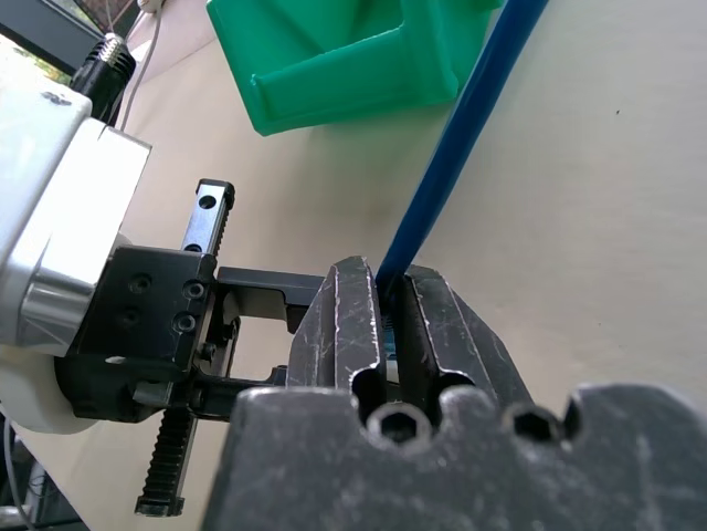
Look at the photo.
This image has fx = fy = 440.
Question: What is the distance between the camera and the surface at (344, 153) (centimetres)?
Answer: 21.9

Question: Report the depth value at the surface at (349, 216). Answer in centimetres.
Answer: 19.8

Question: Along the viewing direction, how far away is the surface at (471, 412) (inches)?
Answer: 1.8

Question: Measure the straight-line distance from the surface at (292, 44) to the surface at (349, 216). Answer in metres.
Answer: 0.099

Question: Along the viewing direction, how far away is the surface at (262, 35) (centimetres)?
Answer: 21.2

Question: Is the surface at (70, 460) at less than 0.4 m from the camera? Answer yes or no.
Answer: Yes.

